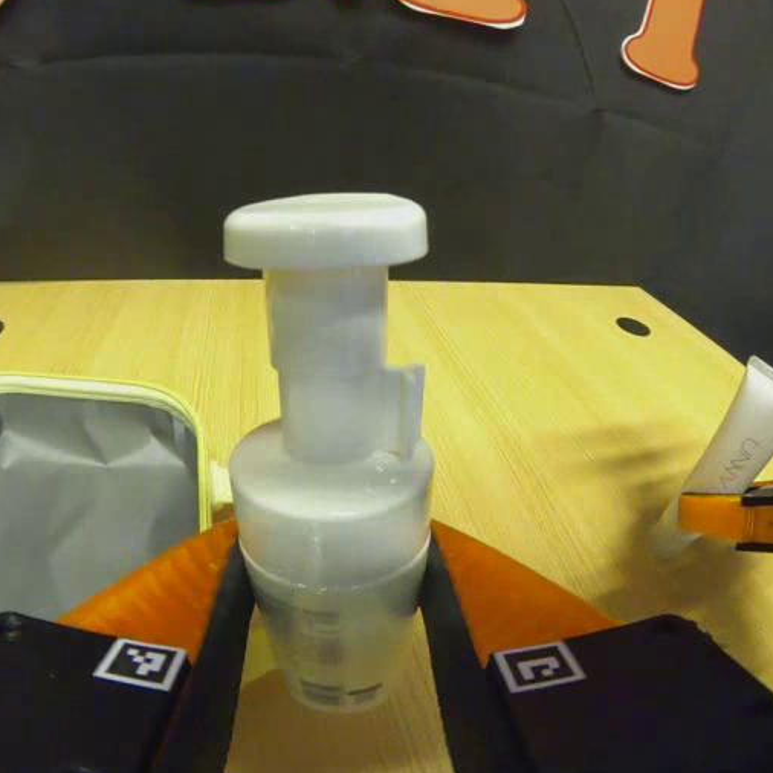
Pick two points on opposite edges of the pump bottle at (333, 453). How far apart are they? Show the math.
Real size: about 4.5 cm
Edge pixels: (231, 455), (431, 452)
Size in pixels = sqrt((431 - 231)^2 + (455 - 452)^2) = 200 px
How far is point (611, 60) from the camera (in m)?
0.49
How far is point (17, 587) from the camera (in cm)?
23.7
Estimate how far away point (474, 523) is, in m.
0.35
